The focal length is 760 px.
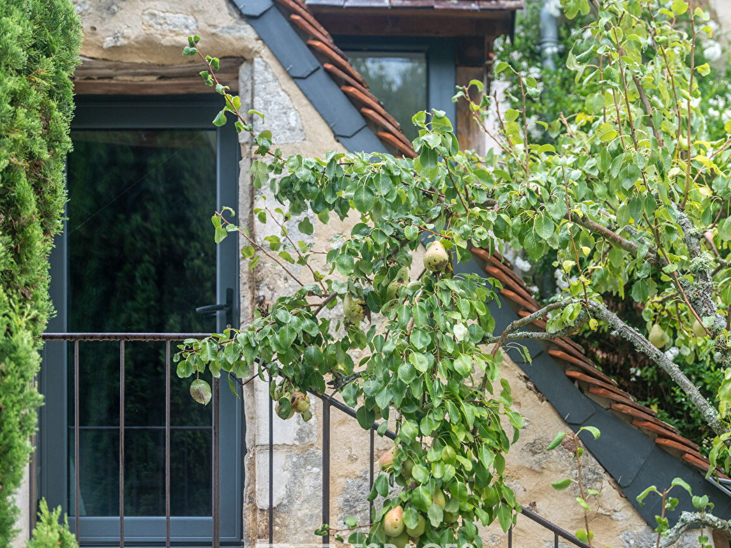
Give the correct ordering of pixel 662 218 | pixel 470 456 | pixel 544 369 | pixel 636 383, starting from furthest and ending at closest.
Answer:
pixel 636 383
pixel 544 369
pixel 662 218
pixel 470 456

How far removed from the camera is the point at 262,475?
3.28 m

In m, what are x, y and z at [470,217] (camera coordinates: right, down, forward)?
(0.30, -0.16, 2.18)

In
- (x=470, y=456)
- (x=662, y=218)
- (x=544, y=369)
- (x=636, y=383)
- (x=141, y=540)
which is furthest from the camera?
(x=636, y=383)

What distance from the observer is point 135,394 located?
3.99m

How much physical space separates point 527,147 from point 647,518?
5.11 ft

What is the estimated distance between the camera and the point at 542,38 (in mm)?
5474

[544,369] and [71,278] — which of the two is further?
[71,278]

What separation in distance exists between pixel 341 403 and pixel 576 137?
1.38 meters

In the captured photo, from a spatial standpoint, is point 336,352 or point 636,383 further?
point 636,383

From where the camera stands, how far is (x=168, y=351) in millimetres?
2754

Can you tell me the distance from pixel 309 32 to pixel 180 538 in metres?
2.48

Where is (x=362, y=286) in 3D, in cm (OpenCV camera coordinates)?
(-1, 4, 235)

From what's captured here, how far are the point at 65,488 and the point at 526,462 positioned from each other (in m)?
2.30

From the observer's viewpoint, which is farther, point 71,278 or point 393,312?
point 71,278

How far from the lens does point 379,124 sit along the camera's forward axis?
10.2 feet

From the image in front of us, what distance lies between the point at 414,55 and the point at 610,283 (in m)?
2.56

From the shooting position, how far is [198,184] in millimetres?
4102

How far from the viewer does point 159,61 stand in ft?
11.7

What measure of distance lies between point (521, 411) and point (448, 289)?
120cm

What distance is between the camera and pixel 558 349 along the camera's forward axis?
9.80 feet

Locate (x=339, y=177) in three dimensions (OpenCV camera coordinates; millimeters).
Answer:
(-75, -282, 2217)

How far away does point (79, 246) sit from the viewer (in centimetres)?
407
